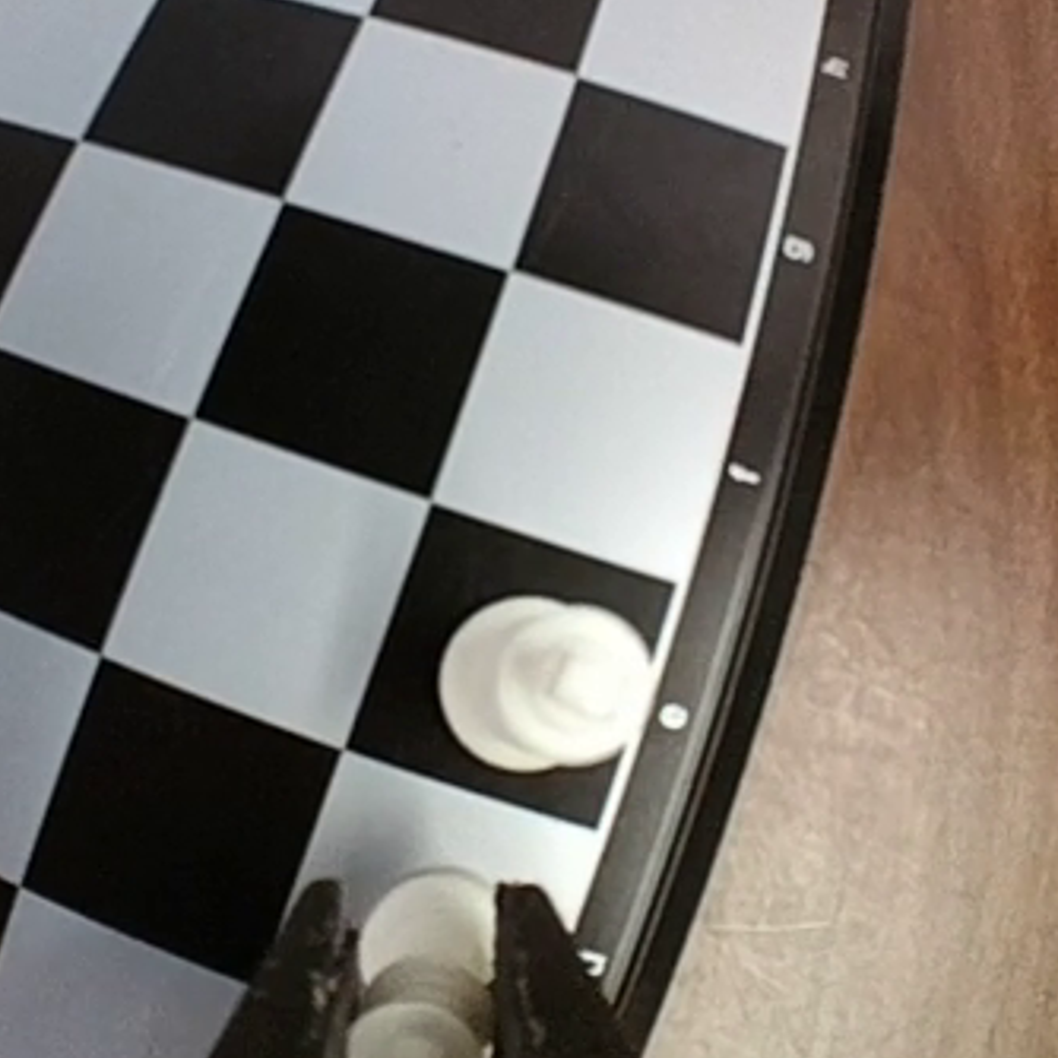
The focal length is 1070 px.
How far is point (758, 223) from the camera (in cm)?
13.8
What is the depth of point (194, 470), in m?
0.129
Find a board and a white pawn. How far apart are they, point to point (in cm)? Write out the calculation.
Board: at (140, 242), depth ~ 13.8 cm
White pawn: at (540, 676), depth ~ 11.4 cm
Offset in the image plane ~ 7.2 cm
Depth offset = 13.8 - 11.4 = 2.4 cm
Total distance = sqrt(offset in the image plane**2 + depth offset**2) = sqrt(7.2**2 + 2.4**2) = 7.6 cm
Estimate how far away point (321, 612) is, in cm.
12.4
